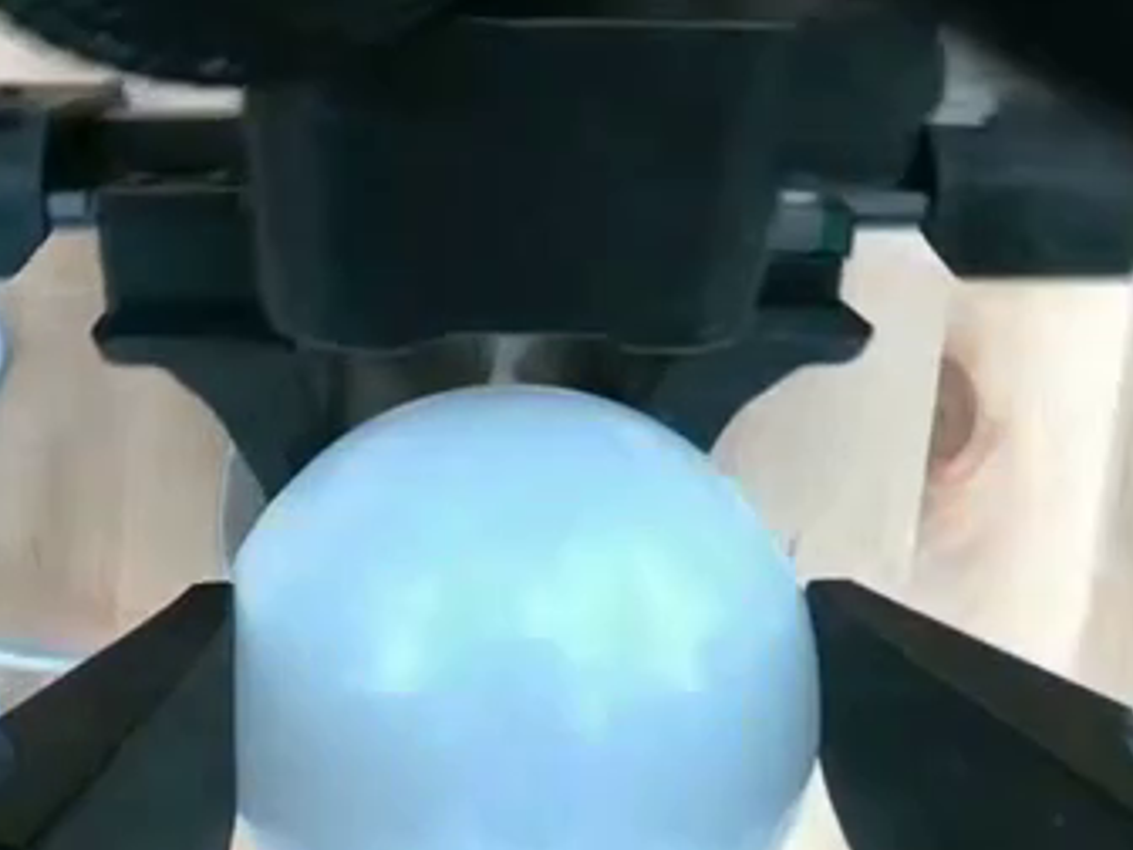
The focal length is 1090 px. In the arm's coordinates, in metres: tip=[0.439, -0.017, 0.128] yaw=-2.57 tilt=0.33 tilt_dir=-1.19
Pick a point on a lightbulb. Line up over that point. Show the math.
Lightbulb: at (527, 652)
Where the gripper would land: (532, 628)
Gap right in the image ≈ -0.003 m
Gap up in the image ≈ 0.001 m
Image right, in the arm's axes = (cos(yaw), sin(yaw)) = (cos(-2.57), sin(-2.57)) = (-0.841, -0.541)
Image up, in the arm's axes = (-sin(yaw), cos(yaw)) = (0.541, -0.841)
Move = gap right × image right + gap up × image up = -0.003 × (-0.841, -0.541) + 0.001 × (0.541, -0.841) = (0.003, 0.001) m
Goal = tip + move = (0.439, -0.017) + (0.003, 0.001) = (0.442, -0.016) m
Distance to move = √(0.003² + 0.001²) = 0.003 m
Lined up before the move (within 0.02 m)? 0.003 < 0.02, so yes
